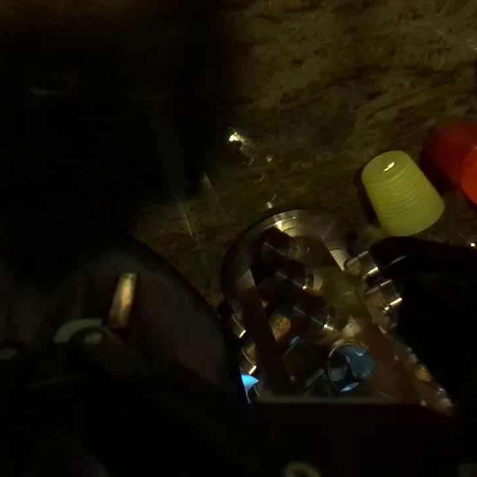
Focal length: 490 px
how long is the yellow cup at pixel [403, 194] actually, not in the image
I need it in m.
0.105
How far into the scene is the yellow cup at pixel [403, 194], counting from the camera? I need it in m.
0.565
